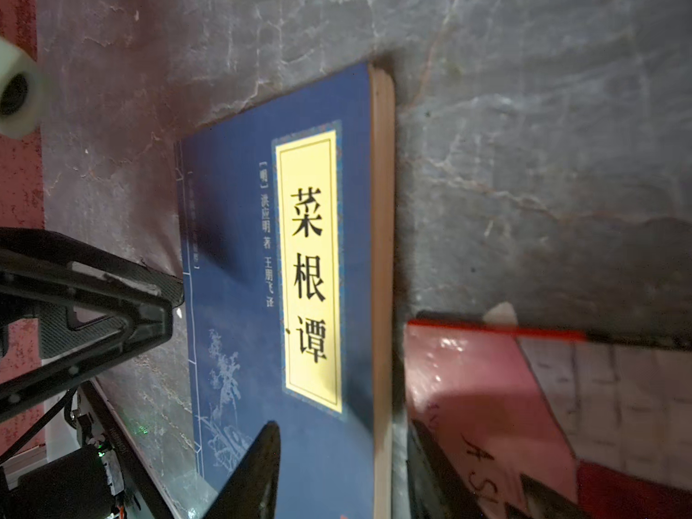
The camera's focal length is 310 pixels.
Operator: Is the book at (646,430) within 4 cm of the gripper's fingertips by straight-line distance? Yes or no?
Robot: no
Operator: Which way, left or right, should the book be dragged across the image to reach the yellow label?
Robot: left
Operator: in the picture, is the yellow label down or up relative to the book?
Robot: up
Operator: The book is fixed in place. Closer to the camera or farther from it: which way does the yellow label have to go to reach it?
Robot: closer
